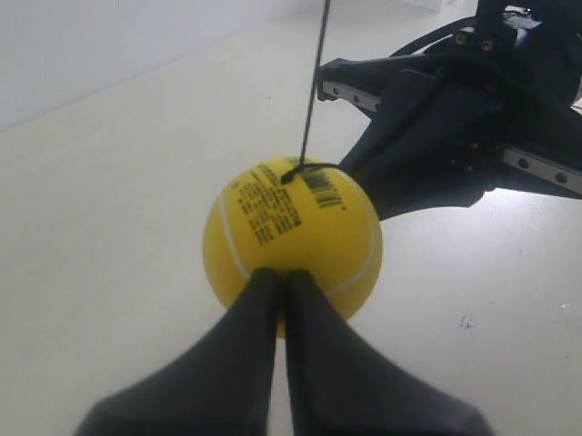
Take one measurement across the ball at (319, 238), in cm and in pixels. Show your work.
Actual span ≈ 5.8 cm
Edge pixels: (204, 227), (382, 244)
Apparent span = √((382 - 204)² + (244 - 227)²) = 179 px
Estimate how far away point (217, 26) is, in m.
0.765
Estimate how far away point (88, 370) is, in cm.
28.1
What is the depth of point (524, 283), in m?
0.365
